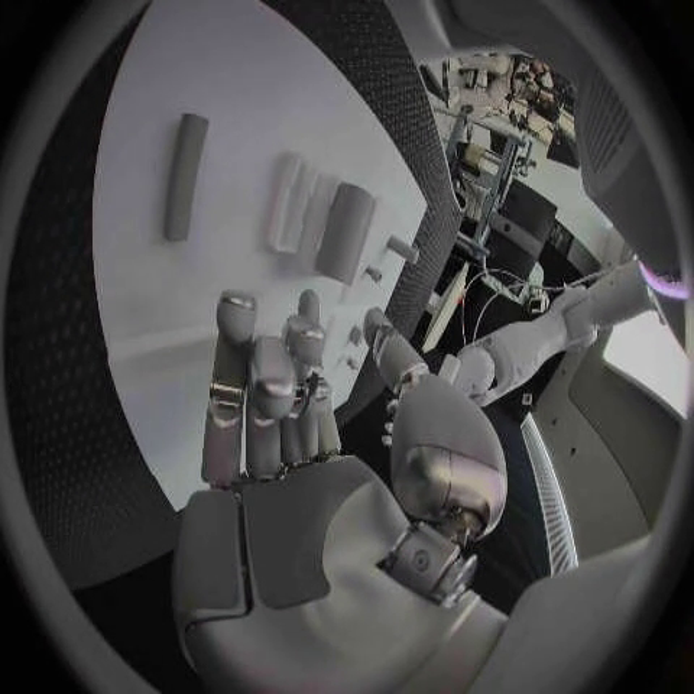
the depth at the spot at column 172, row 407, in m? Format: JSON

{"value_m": 0.112}

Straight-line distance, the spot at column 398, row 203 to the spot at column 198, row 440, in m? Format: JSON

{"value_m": 0.313}

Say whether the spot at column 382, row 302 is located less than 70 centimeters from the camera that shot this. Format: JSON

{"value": true}

